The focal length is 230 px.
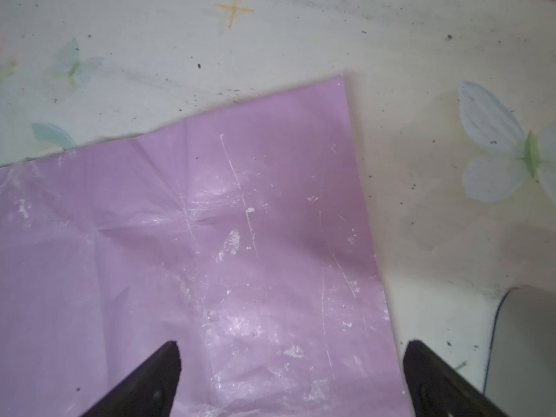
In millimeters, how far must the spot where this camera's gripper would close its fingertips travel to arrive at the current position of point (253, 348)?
83

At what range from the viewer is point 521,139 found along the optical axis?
15.8 cm

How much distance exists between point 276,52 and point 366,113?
0.088 m

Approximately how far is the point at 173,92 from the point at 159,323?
0.173m

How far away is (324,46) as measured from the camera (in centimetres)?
19.2

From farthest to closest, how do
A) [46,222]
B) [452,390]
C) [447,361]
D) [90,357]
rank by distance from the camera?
[46,222] → [90,357] → [447,361] → [452,390]

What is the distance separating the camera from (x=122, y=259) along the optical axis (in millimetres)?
188

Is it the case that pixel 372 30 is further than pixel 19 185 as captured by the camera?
No

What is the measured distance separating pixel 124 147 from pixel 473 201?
272 mm

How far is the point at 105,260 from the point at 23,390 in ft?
0.359

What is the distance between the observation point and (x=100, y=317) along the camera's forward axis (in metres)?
0.183

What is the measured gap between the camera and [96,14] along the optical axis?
9.10 inches

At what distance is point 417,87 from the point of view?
17.5 cm

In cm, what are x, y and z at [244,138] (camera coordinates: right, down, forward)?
(-2.6, -5.1, 18.9)

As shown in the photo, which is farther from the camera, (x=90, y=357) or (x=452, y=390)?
(x=90, y=357)

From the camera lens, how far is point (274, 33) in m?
0.201

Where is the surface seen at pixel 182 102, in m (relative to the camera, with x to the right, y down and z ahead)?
(-0.078, -0.081, 0.203)

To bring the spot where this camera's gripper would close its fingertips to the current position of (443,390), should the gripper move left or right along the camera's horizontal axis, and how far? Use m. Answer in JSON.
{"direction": "right", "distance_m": 0.045}

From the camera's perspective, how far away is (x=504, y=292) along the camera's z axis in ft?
0.471

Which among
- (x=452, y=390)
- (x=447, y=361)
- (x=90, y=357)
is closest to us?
(x=452, y=390)

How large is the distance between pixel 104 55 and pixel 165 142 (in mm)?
100

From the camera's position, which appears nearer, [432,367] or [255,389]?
[432,367]

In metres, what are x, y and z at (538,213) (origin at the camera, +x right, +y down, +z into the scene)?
(0.179, 0.003, 0.148)

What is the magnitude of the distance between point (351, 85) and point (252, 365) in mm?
209

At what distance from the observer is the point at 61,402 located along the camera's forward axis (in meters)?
0.177

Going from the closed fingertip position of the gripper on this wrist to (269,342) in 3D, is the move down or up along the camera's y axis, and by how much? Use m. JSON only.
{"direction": "down", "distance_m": 0.033}

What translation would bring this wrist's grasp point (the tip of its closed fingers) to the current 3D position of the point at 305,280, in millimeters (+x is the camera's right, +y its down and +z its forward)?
(15, -7, 73)
